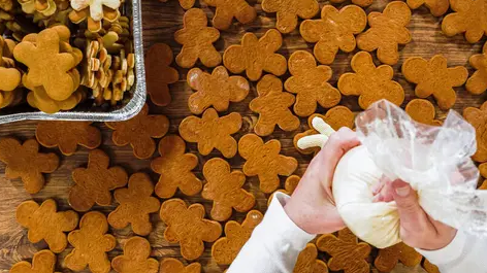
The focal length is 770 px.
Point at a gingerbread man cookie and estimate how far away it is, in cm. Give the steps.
Pixel: (434, 78)
Opposite edges: (402, 64), (460, 86)
Span in the image = √((460 − 402)² + (86 − 64)²) = 62 px
Real span ≈ 8.3 cm
Distance from the camera = focal length × real span / span in the image = 770 × 8.3 / 62 = 103.1 cm
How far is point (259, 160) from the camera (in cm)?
103.4
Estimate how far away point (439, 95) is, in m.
1.03
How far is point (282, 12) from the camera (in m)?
1.03
